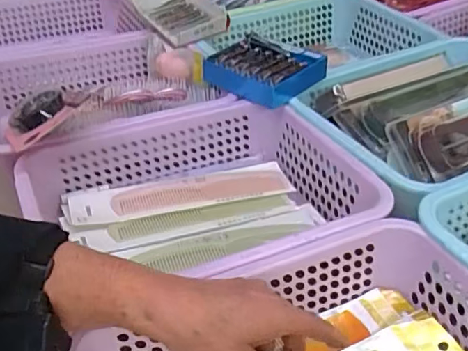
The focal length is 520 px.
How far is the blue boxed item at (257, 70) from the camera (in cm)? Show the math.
Endpoints: (209, 55), (311, 87)
Actual size ~ 14.1 cm
Apparent size = sqrt((311 - 209)**2 + (87 - 55)**2) = 107 px
Distance = focal length * actual size / apparent size = 520 * 14.1 / 107 = 68.5 cm
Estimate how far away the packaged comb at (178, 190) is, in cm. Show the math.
Endpoints: (63, 213), (286, 177)
Actual size ~ 26.2 cm
Apparent size = sqrt((286 - 63)**2 + (213 - 177)**2) = 226 px
Distance = focal length * actual size / apparent size = 520 * 26.2 / 226 = 60.3 cm
